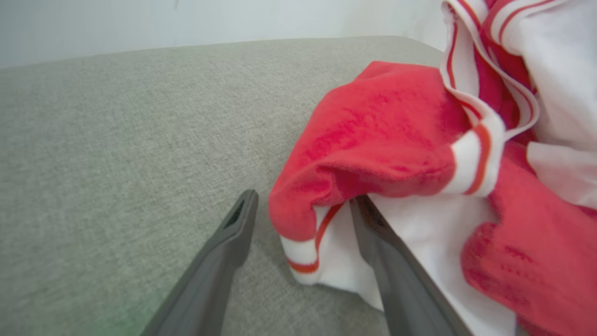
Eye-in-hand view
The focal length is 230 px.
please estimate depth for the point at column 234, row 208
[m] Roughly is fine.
0.09 m.
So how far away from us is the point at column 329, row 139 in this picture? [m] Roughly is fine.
0.09 m.
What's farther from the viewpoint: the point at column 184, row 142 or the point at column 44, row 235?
The point at column 184, row 142.
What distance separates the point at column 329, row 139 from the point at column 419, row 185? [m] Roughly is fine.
0.03 m.
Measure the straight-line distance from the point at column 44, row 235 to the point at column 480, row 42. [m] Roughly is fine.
0.21 m.
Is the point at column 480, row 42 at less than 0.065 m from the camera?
No.
